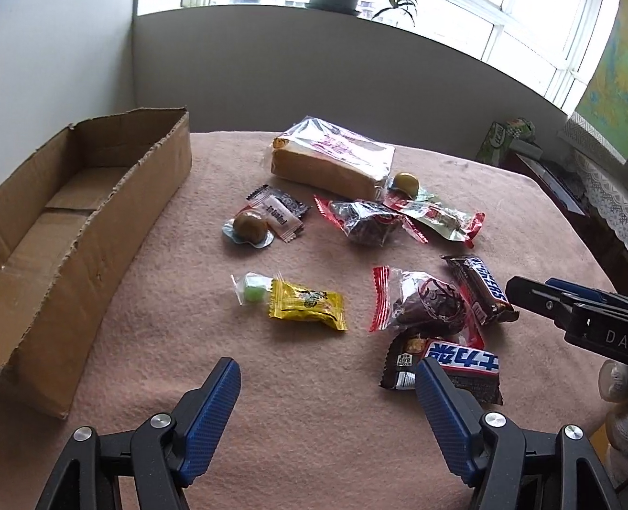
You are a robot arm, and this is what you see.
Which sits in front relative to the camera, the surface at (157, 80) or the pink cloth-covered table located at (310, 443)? the pink cloth-covered table located at (310, 443)
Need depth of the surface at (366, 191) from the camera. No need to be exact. 250 mm
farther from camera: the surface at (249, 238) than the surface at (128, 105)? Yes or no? no
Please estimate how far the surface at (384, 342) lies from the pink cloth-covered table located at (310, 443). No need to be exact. 77 mm
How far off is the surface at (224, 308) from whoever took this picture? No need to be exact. 172 mm
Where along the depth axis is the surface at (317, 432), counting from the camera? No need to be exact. 129 mm
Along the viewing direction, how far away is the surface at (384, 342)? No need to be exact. 172 mm
